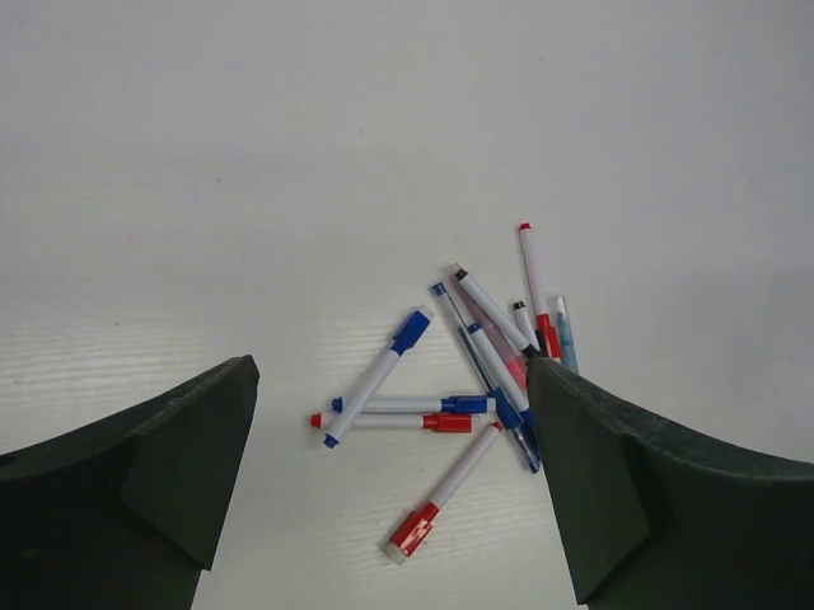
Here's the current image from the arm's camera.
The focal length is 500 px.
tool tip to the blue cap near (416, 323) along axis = 118 millimeters
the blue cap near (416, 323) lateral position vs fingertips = 10 millimeters right
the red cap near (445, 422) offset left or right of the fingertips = 29 millimeters right
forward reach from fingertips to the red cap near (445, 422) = 66 millimeters
